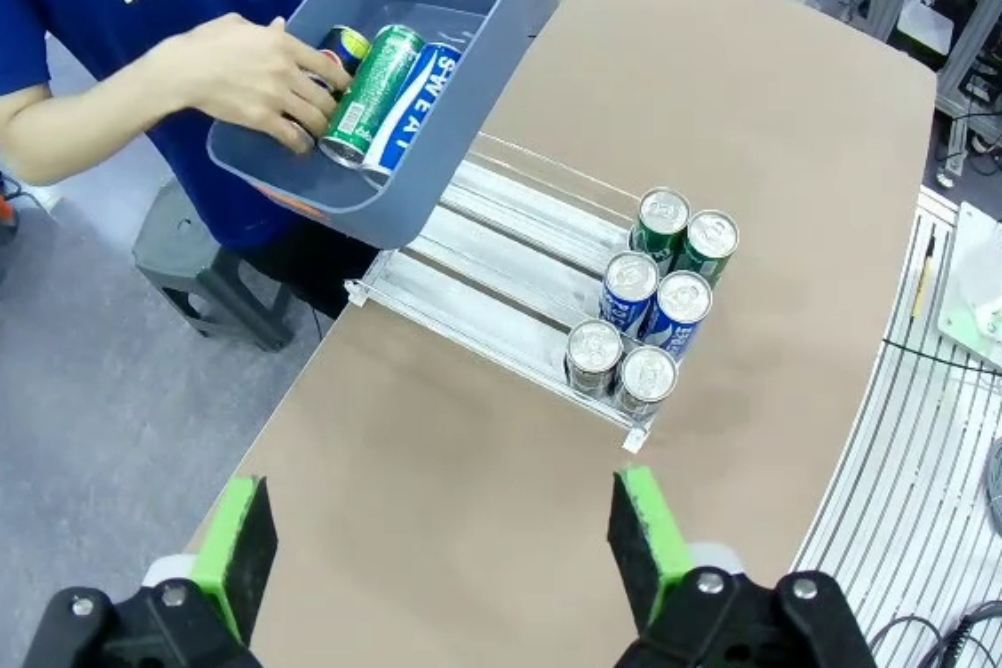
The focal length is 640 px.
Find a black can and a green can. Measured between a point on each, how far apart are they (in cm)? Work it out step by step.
Black can: at (340, 41), depth ≈ 56.4 cm
Green can: at (373, 91), depth ≈ 53.2 cm
Difference in the image plane ≈ 7.1 cm
Depth difference = 56.4 - 53.2 = 3.2 cm
Distance = √(difference in the image plane² + depth difference²) = √(7.1² + 3.2²) = 7.8 cm
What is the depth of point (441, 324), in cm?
73.5
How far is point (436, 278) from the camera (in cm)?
75.8
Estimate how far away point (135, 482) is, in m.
1.619
